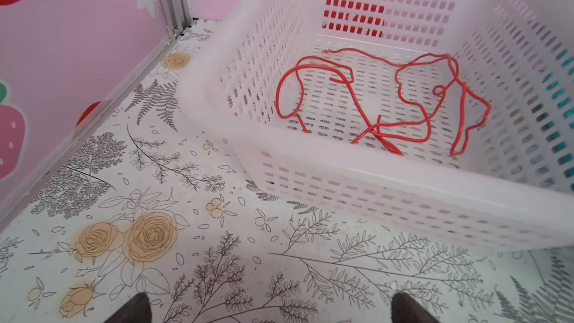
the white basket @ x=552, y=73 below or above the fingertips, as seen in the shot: above
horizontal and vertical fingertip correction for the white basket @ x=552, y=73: right: 220 millimeters, then up: 61 millimeters
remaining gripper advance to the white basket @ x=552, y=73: 138 millimeters
